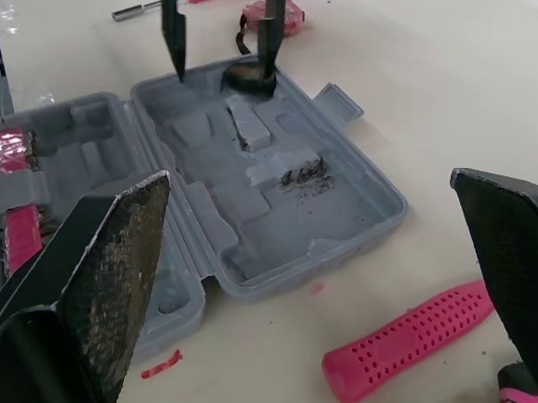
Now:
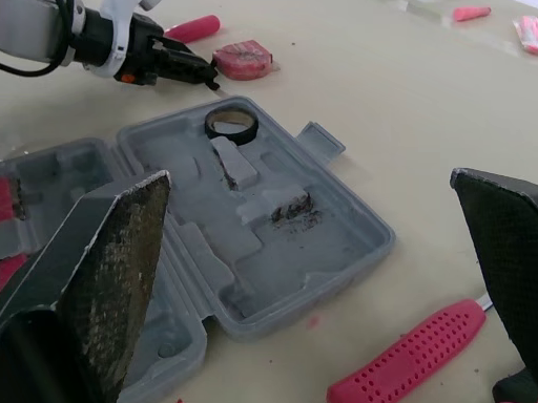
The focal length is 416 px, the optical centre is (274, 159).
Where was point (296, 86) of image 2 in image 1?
[322, 46]
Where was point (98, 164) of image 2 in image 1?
[111, 119]
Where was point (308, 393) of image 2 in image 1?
[303, 359]
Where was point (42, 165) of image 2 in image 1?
[57, 117]
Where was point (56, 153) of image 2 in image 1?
[70, 107]
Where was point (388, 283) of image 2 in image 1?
[398, 255]
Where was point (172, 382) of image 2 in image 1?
[166, 338]
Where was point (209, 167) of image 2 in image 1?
[223, 126]
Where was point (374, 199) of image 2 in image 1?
[393, 168]
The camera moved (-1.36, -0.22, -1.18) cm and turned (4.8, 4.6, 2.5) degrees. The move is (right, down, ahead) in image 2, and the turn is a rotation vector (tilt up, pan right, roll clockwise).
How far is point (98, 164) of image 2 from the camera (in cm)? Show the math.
In image 1: (111, 119)
Lens distortion: small
Corrected for the turn = (111, 119) rotated by (-4.8, -4.6, -2.5) degrees = (71, 161)
Disparity in x = 71 − 98 = -27 px
Pixels from centre = 71 − 274 = -203 px
Depth = (focal length × move right − pixels from centre × move ahead) / disparity = (416 × (-1.36) − (-203) × (-1.18)) / (-27) = (-565.76 − 239.54) / (-27) = -805.3 / (-27) = 29.8 cm
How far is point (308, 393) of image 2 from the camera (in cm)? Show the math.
In image 1: (303, 359)
Lens distortion: small
Corrected for the turn = (303, 359) rotated by (-4.8, -4.6, -2.5) degrees = (280, 402)
Disparity in x = 280 − 308 = -28 px
Pixels from centre = 280 − 274 = 6 px
Depth = (focal length × move right − pixels from centre × move ahead) / disparity = (416 × (-1.36) − 6 × (-1.18)) / (-28) = (-565.76 − (-7.08)) / (-28) = -558.68 / (-28) = 20.0 cm
